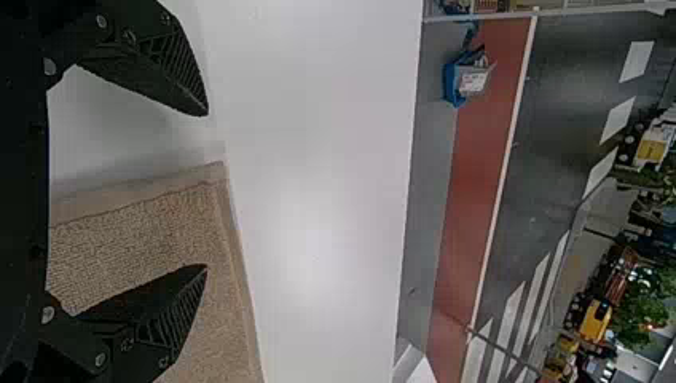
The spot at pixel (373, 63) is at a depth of 12 in.
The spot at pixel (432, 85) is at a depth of 70 in.
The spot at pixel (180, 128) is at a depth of 9 in.
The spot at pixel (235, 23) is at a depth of 9 in.
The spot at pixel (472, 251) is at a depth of 116 in.
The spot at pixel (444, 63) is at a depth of 70 in.
